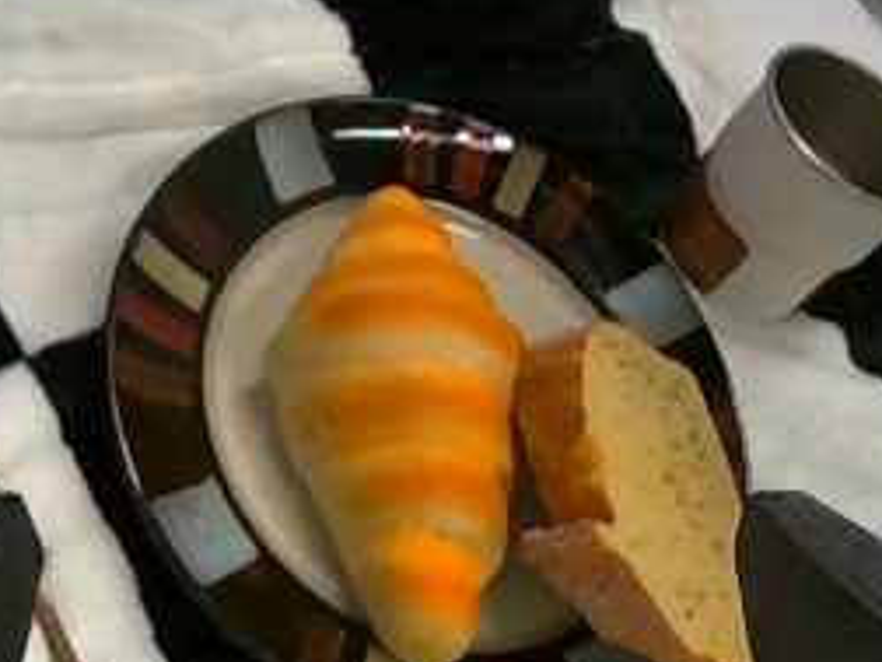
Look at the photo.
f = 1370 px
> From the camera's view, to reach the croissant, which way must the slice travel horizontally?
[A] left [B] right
A
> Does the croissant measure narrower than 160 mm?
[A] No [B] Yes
B
